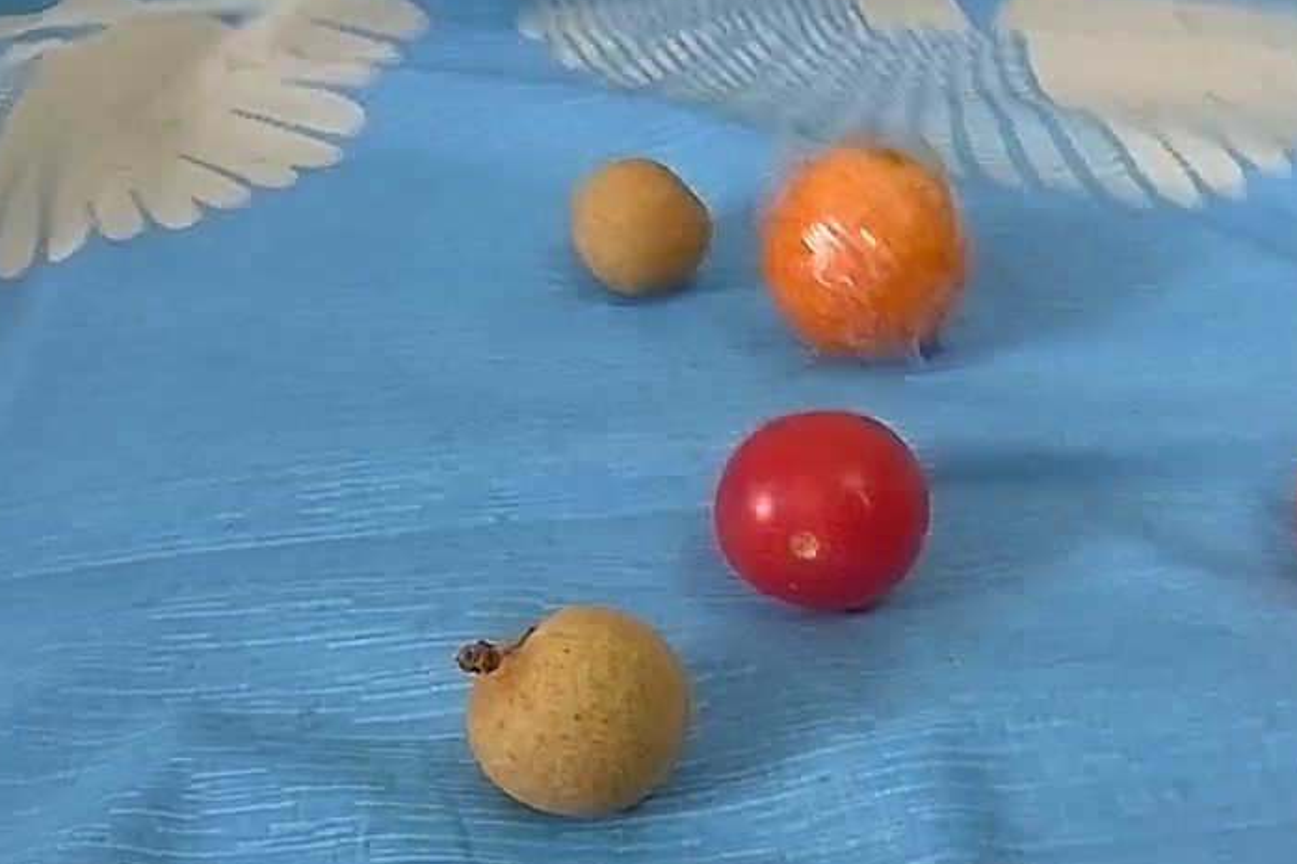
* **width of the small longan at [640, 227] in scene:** 29 mm
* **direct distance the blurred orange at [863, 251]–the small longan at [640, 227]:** 50 mm
